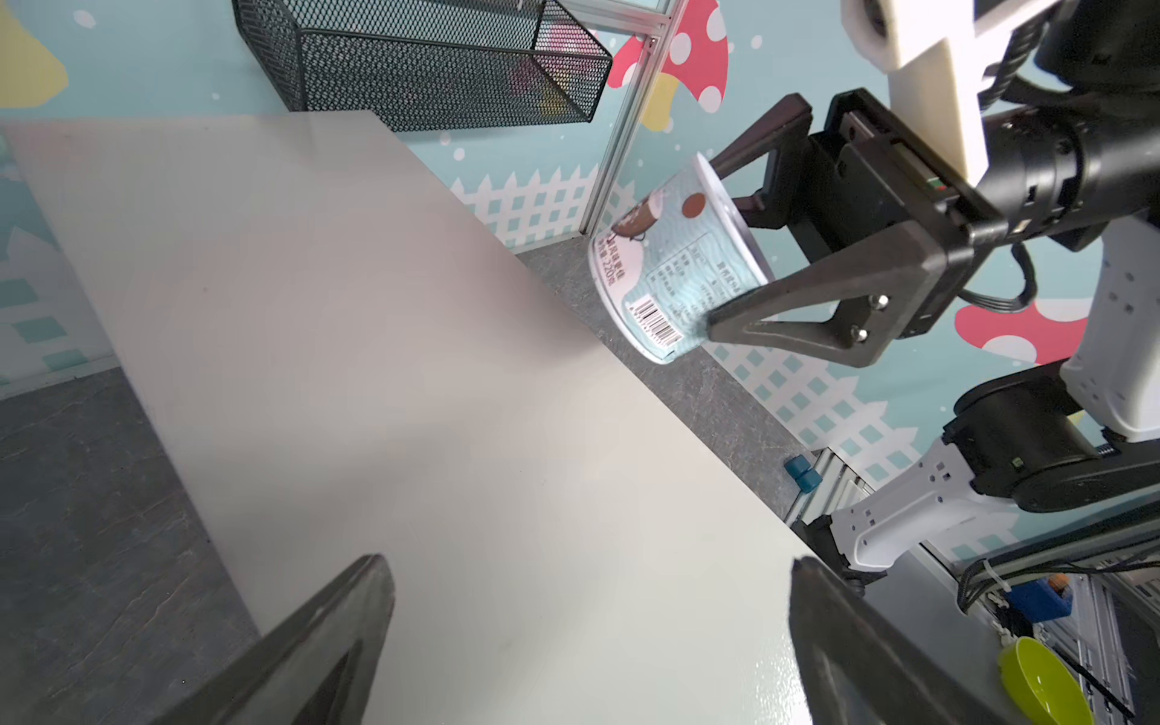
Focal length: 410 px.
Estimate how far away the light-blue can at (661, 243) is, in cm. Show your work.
True span ≈ 5.7 cm
Opposite edges: (633, 208), (714, 308)
Span in the image = √((714 - 633)² + (308 - 208)²) = 129 px
Depth = focal length · true span / span in the image = 410 · 5.7 / 129 = 18.1 cm
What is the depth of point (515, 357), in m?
0.245
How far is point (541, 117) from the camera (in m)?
0.513
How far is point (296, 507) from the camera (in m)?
0.160
